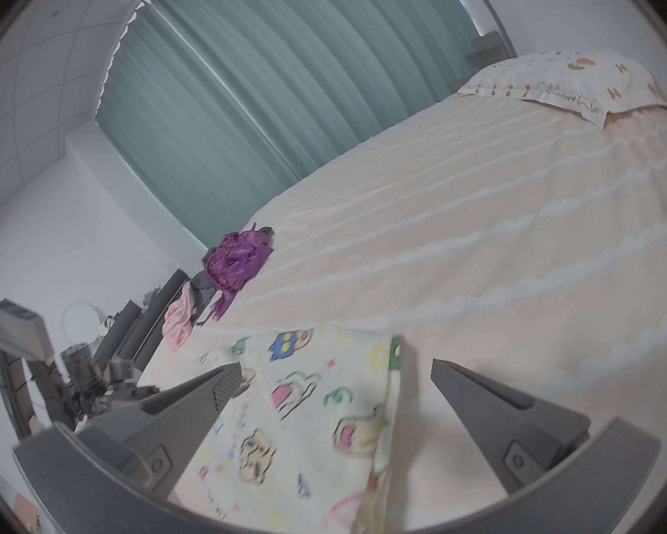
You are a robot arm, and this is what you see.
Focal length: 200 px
Q1. Figure out whether pixel (184,302) or pixel (291,212) is nearer the camera.
A1. That would be pixel (184,302).

Q2. Figure out whether pixel (420,261) or pixel (336,303) is nearer the camera.
A2. That would be pixel (420,261).

Q3. Figure out whether pixel (180,307) or pixel (430,273) is nearer the camera.
A3. That would be pixel (430,273).

Q4. Find the depth of pixel (416,173). (in m)
A4. Close to 0.36 m.

Q5. What's the length of the vector from pixel (430,273) to pixel (416,173)? (in m)
A5. It's about 0.27 m.

Q6. Say how far pixel (291,212) is from pixel (420,261). (in m)
A6. ~0.62 m

